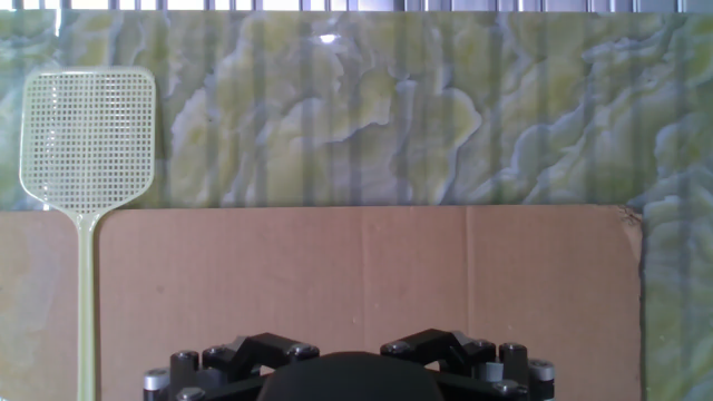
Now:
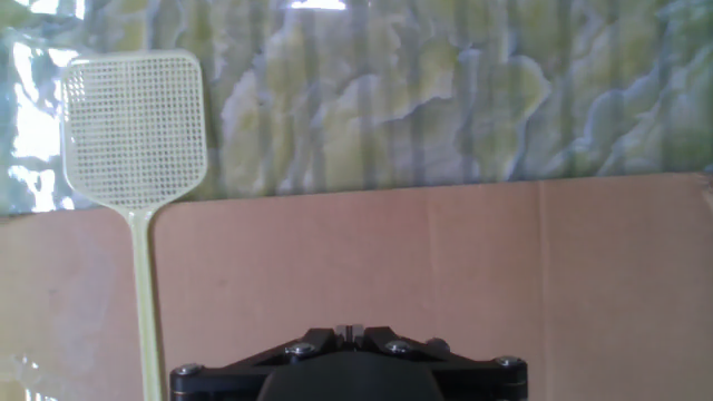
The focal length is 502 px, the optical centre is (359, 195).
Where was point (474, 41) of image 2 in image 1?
[411, 73]
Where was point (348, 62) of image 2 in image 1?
[293, 86]
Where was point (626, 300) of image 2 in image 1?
[549, 324]
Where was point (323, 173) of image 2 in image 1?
[265, 188]
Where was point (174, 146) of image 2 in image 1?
[124, 155]
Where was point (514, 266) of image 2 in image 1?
[442, 286]
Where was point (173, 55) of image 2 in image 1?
[130, 71]
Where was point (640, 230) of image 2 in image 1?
[562, 256]
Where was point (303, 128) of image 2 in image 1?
[248, 145]
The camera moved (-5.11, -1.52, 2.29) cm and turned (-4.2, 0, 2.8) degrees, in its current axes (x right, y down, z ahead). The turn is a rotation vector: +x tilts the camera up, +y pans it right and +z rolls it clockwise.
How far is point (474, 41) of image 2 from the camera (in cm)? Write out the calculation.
Match in image 1: (411, 73)
Lens distortion: small
Corrected for the turn = (411, 73) rotated by (4.2, 0, -2.8) degrees = (405, 31)
Shift in x = 405 − 474 = -69 px
Pixels from centre = 405 − 359 = 46 px
Depth = (focal length × move right − pixels from centre × move ahead) ÷ shift = (502 × (-5.11) − 46 × 2.29) ÷ (-69) = (-2565.22 − 105.34) ÷ (-69) = -2670.56 ÷ (-69) = 38.7 cm
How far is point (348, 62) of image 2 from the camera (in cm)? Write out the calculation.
Match in image 1: (293, 86)
Lens distortion: small
Corrected for the turn = (293, 86) rotated by (4.2, 0, -2.8) degrees = (286, 50)
Shift in x = 286 − 348 = -62 px
Pixels from centre = 286 − 359 = -73 px
Depth = (focal length × move right − pixels from centre × move ahead) ÷ shift = (502 × (-5.11) − (-73) × 2.29) ÷ (-62) = (-2565.22 − (-167.17)) ÷ (-62) = -2398.05 ÷ (-62) = 38.7 cm
